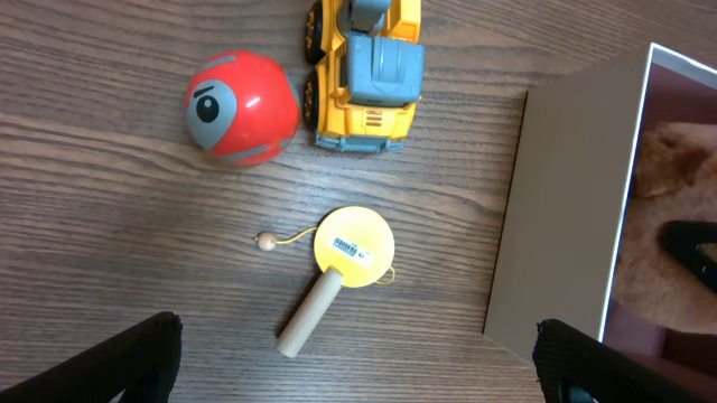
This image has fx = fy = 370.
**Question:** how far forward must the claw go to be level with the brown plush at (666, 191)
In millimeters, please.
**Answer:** Approximately 118 mm

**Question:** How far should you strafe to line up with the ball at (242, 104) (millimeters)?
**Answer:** Left by 54 mm

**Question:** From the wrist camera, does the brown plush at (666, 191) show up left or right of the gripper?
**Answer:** Right

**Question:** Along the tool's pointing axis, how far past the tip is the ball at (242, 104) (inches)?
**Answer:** Approximately 3.9 in

